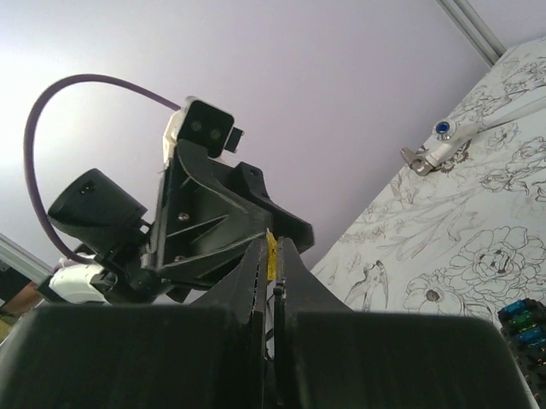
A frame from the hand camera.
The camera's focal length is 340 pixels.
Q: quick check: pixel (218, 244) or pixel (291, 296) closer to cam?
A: pixel (291, 296)
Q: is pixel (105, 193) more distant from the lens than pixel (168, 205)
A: yes
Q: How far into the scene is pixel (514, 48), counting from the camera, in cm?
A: approx. 68.7 cm
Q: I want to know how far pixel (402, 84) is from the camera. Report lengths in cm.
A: approx. 71.8 cm
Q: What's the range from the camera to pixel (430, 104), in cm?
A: approx. 73.2 cm
